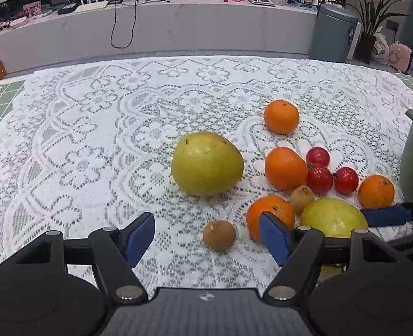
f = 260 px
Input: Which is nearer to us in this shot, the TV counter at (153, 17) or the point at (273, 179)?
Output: point at (273, 179)
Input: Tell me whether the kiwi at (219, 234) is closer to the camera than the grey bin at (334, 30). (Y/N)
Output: Y
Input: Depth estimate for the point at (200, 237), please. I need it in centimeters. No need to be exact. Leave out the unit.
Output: 23
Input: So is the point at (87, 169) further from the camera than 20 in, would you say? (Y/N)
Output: N
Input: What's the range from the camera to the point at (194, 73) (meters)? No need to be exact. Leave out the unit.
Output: 0.44
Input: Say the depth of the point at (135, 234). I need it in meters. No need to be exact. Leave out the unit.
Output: 0.11
